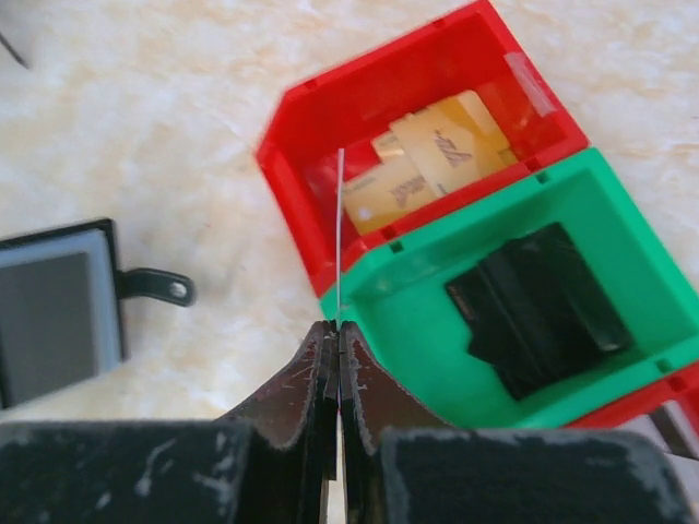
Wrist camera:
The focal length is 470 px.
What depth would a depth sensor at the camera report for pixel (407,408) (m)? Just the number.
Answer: 0.081
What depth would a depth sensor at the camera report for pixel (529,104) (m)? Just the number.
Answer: 0.280
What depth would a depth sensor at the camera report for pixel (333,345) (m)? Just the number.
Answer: 0.118
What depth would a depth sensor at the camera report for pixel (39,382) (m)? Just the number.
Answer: 0.266
